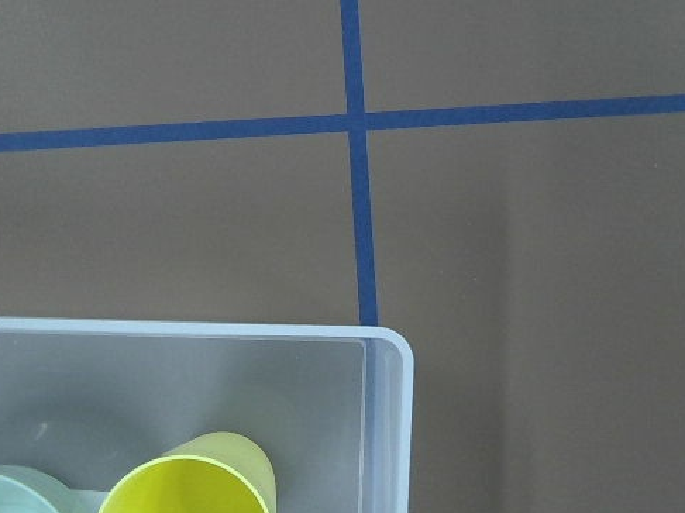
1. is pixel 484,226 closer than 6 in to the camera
no
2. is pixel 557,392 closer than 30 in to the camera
yes
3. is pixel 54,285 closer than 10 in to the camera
no
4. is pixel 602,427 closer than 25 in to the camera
yes
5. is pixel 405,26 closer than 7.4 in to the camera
no
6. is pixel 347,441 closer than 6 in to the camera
no
